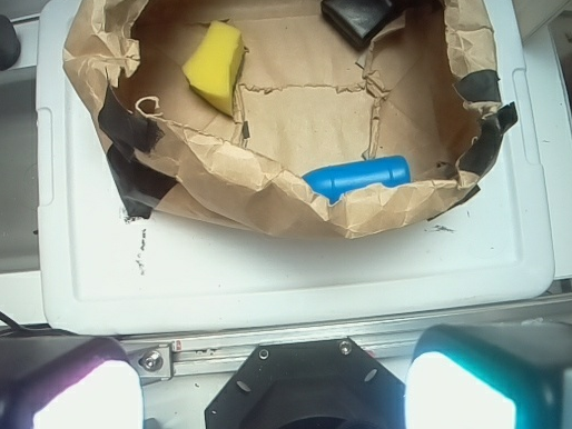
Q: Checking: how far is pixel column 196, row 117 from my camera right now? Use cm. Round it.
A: Approx. 30 centimetres
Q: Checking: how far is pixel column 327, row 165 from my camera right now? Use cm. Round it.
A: Approx. 30 centimetres
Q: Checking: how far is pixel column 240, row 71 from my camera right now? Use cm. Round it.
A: Approx. 31 centimetres
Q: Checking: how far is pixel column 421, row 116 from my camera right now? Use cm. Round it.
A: Approx. 29 centimetres
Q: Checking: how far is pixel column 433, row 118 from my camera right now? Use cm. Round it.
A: Approx. 28 centimetres
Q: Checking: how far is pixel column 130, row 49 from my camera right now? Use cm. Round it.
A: Approx. 21 centimetres
